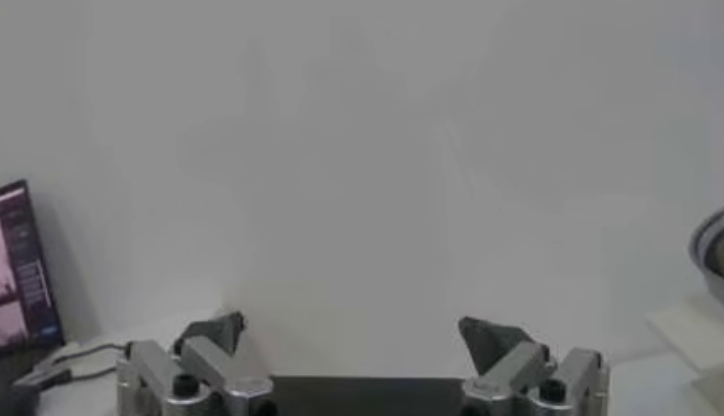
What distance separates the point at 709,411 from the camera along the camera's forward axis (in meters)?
0.367

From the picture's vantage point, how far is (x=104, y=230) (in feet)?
2.660

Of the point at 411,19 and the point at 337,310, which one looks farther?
the point at 337,310

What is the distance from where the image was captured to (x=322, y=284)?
75.4 centimetres

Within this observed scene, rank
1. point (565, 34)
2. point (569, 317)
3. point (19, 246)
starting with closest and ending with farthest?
point (565, 34) < point (569, 317) < point (19, 246)

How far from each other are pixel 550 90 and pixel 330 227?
32.0 centimetres

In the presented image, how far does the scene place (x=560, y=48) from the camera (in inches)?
25.61

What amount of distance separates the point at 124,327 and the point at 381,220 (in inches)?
16.89

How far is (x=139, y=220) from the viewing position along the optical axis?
79.6 cm

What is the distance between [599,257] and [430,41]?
1.081 feet

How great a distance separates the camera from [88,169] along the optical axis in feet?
2.625

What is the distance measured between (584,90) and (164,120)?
546 mm

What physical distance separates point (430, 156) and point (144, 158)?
0.405 meters

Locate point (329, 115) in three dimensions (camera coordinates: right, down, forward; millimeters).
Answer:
(-44, -119, 717)

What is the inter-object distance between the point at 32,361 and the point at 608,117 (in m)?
0.814

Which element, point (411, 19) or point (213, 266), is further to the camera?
point (213, 266)

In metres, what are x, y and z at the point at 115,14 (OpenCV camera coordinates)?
(-0.347, -0.273, 0.755)

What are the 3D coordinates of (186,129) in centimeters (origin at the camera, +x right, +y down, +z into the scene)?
(-24.4, -10.9, 75.9)

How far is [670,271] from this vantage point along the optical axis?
0.666 meters

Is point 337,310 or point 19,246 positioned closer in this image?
point 337,310

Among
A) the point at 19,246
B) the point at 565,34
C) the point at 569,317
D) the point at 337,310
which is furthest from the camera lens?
the point at 19,246

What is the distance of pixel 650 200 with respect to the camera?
659mm

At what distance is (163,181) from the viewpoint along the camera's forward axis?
779 mm
